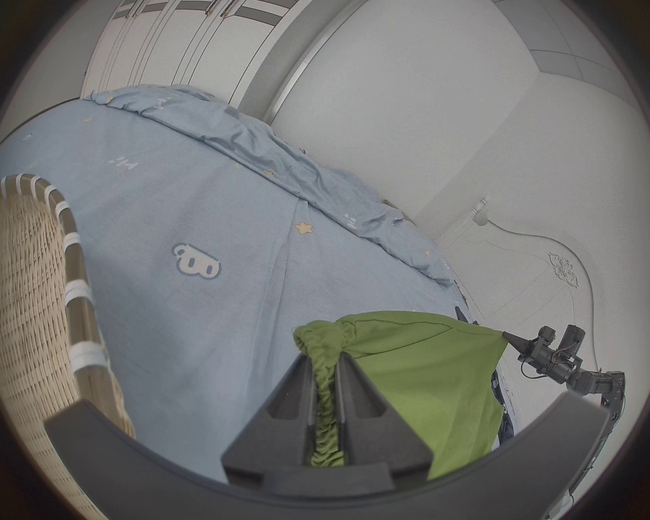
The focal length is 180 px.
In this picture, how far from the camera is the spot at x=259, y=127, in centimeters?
40.7
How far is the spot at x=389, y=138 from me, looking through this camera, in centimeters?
115.7
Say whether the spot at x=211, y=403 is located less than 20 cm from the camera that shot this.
yes
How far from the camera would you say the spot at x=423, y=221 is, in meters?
1.507
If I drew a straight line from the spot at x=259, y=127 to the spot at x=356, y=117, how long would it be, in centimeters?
102.9
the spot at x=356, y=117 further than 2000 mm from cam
no
